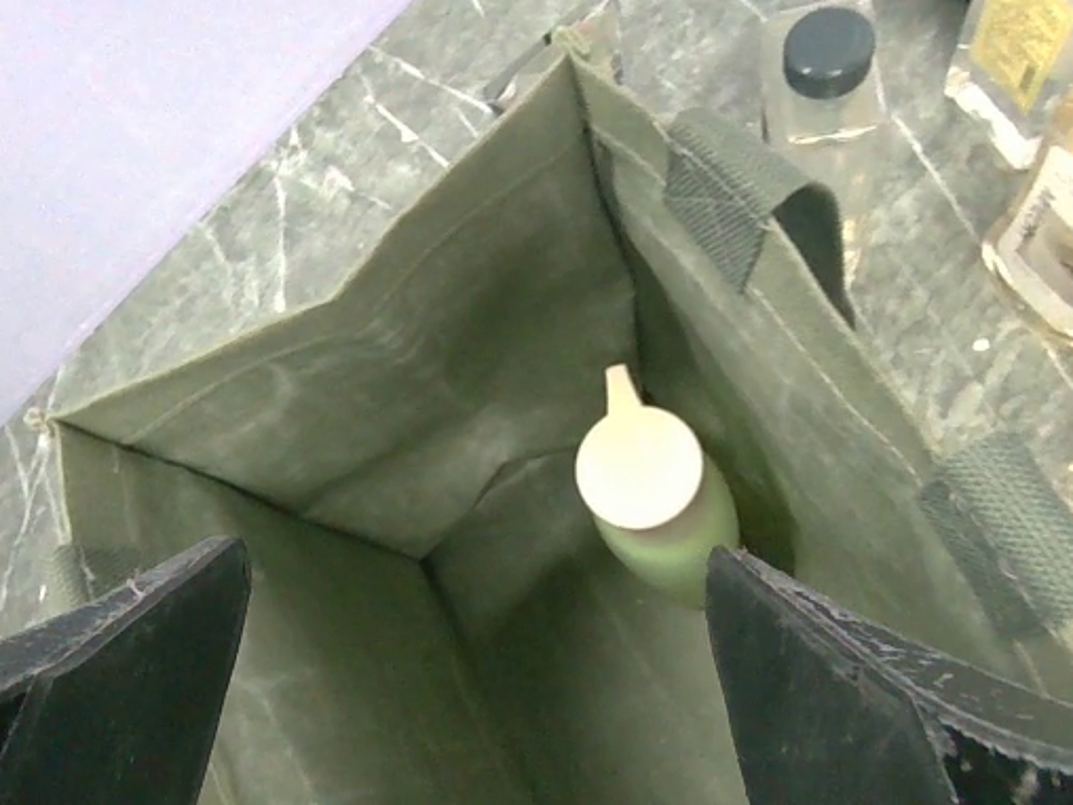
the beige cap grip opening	4.6 cm.
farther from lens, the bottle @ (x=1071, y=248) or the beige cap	The bottle.
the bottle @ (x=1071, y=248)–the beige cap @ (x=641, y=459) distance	24.0 cm.
